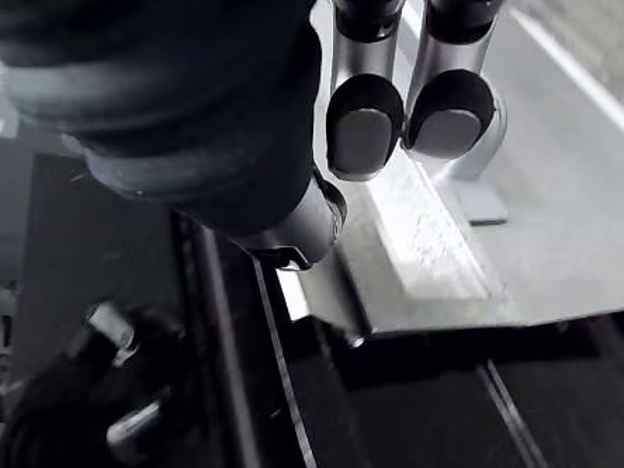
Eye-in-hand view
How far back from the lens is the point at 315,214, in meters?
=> That's 0.100 m.
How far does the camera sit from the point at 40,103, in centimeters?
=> Approximately 5.1 cm.
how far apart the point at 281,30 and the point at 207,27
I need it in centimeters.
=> I'd say 1.2 cm.
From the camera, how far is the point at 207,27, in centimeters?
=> About 4.7 cm from the camera.
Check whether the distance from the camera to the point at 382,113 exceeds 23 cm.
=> No
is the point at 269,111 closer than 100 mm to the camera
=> Yes
